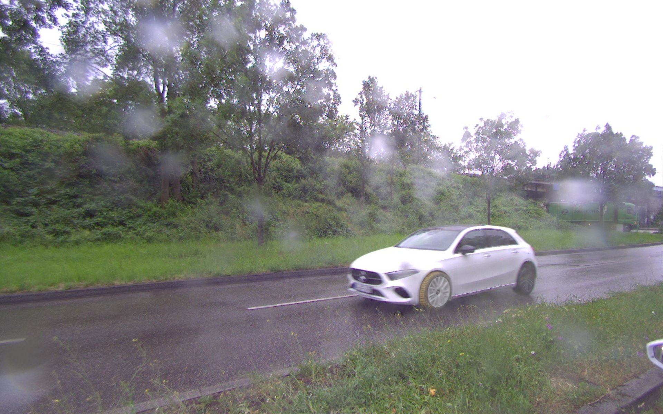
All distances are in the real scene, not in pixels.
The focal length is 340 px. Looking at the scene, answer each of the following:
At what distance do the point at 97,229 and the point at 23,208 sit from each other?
3.39 m

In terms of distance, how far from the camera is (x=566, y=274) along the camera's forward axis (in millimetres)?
9134

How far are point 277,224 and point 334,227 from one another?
2967mm

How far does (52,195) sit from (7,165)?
3.29m

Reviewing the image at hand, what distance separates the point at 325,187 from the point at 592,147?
22473 mm

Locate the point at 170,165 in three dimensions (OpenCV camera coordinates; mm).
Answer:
(-8736, -2263, 18168)

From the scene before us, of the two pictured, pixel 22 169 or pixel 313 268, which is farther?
pixel 22 169

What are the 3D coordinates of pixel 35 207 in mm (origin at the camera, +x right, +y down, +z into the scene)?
(-12199, -74, 13864)

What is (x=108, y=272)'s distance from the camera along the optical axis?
8046mm

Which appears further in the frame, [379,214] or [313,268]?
[379,214]

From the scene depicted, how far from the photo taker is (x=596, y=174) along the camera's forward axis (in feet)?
103

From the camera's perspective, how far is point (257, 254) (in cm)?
1219

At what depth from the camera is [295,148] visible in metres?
12.9

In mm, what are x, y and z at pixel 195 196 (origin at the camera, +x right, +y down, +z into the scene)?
(-7398, -667, 18129)

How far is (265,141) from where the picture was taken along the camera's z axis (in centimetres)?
1237

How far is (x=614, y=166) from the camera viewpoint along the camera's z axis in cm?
2948

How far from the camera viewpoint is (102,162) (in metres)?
18.3

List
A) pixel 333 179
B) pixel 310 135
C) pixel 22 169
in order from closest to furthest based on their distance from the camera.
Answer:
pixel 310 135, pixel 22 169, pixel 333 179

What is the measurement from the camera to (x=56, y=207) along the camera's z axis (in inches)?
554

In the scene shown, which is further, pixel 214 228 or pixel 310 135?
pixel 214 228

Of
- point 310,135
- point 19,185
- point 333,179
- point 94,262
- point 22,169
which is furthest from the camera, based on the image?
point 333,179

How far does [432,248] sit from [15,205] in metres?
16.1

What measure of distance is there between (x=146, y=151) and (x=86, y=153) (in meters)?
2.85
